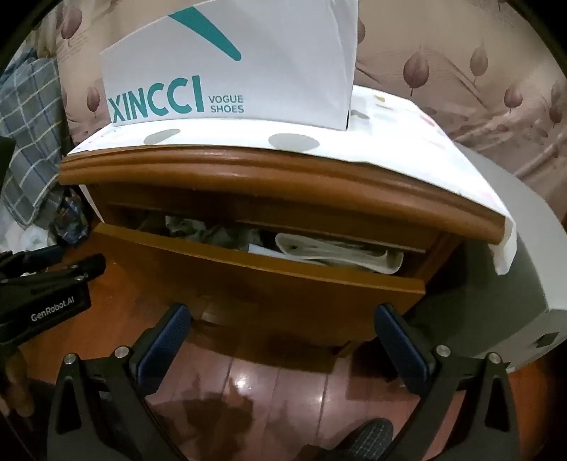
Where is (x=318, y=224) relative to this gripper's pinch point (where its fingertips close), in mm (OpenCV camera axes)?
(28, -50, 53)

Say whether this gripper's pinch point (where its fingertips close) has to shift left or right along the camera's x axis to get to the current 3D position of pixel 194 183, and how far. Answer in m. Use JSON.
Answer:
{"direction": "left", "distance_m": 0.058}

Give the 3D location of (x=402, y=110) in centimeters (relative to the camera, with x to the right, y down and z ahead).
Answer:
(19.1, -21.0, 26.7)

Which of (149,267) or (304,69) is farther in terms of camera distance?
(149,267)

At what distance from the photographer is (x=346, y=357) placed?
46.3cm

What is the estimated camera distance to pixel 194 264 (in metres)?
0.193

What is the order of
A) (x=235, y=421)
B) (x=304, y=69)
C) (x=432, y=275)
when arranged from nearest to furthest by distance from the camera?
(x=304, y=69)
(x=432, y=275)
(x=235, y=421)

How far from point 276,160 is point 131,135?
15.0 cm

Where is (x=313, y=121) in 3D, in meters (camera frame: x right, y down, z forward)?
(0.023, -0.090, 0.146)

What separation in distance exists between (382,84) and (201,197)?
1.487ft

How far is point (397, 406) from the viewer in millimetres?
369

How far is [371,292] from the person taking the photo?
17.1 cm

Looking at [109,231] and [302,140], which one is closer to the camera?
[302,140]

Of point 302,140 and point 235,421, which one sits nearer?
point 302,140

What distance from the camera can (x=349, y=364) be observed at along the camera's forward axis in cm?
45.2

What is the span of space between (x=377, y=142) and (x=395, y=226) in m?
0.070

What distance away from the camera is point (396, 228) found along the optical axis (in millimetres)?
167

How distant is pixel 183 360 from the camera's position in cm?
44.4

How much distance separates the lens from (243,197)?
17.2cm

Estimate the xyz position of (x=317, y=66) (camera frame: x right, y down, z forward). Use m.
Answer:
(0.024, -0.121, 0.115)

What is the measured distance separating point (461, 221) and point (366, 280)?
3.55 inches

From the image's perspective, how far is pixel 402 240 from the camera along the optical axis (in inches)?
6.94

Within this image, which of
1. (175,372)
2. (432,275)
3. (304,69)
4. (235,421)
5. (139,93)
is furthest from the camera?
(175,372)

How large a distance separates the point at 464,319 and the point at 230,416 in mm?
488

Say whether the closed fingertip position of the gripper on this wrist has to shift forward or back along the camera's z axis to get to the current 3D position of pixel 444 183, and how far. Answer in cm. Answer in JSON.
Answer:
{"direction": "back", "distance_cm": 2.4}

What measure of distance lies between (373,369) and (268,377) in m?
0.257

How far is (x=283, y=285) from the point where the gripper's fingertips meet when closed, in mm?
56
